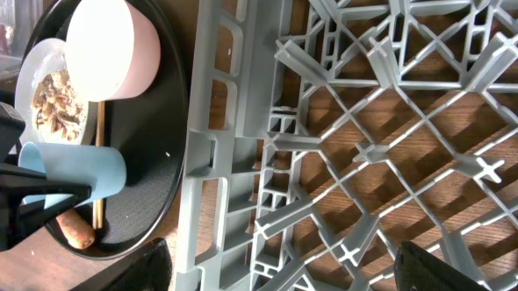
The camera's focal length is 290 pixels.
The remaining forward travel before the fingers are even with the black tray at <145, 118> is 25.8 cm.
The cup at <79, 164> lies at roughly 29.7 cm from the camera.
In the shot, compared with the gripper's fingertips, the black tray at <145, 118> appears higher.
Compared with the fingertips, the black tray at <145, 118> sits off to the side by 16.4 cm to the left.
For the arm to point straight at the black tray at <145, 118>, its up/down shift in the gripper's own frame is 3.7 cm down.
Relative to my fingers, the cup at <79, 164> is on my left.
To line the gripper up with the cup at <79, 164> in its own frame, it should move 21.0 cm to the left and 6.5 cm down.
